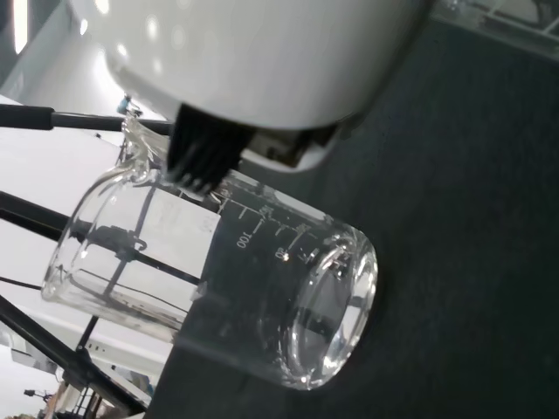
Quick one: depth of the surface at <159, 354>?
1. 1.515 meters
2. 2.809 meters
2. 2.809 meters
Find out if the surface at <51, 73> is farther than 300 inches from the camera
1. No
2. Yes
1. No
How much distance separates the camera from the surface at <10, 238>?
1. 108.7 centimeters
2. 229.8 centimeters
2. 229.8 centimeters
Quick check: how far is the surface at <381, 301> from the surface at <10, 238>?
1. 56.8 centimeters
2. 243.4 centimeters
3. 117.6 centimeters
2. 243.4 centimeters
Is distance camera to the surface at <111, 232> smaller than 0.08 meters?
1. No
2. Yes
1. No
